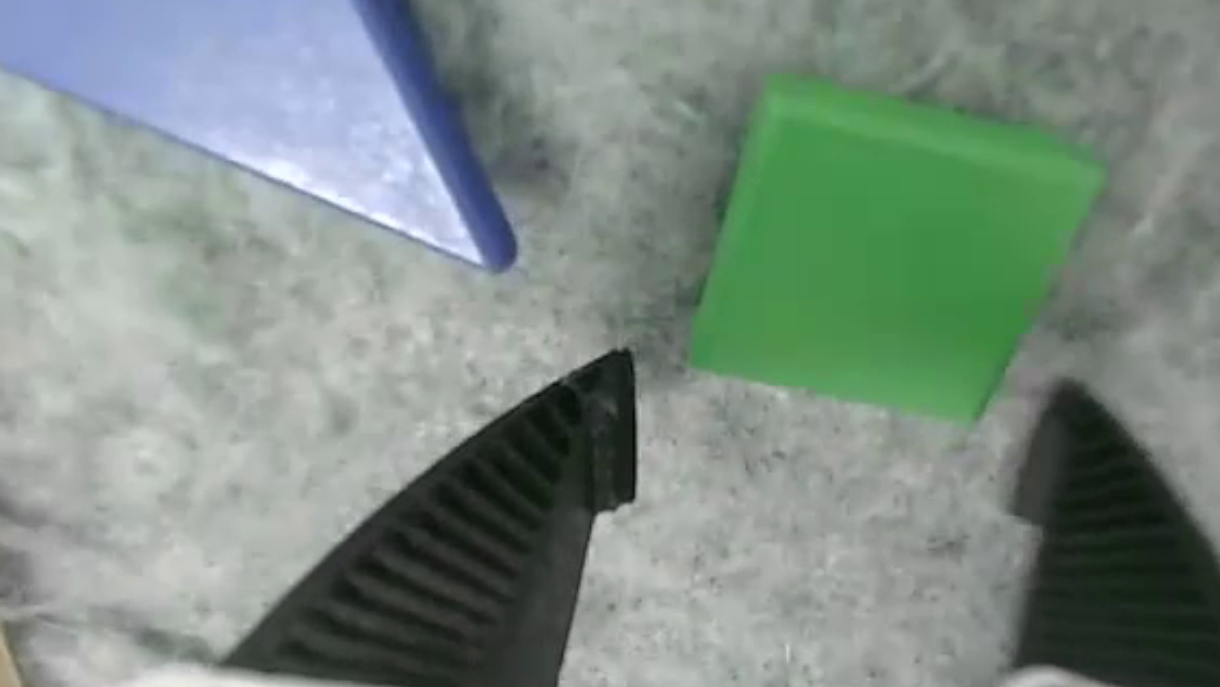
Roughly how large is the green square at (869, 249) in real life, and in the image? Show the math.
True size ≈ 3.5 cm
Endpoints: (727, 217), (1048, 289)
Apparent size = √((1048 - 727)² + (289 - 217)²) = 329 px
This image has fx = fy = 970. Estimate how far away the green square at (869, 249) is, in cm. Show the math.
Distance from the camera = focal length · true size / apparent size = 970 · 3.5 / 329 = 10.3 cm
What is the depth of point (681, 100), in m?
0.11
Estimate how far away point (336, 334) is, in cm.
12.0
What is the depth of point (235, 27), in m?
0.09
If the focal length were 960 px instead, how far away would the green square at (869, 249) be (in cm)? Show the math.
Distance from the camera = focal length · true size / apparent size = 960 · 3.5 / 329 = 10.2 cm
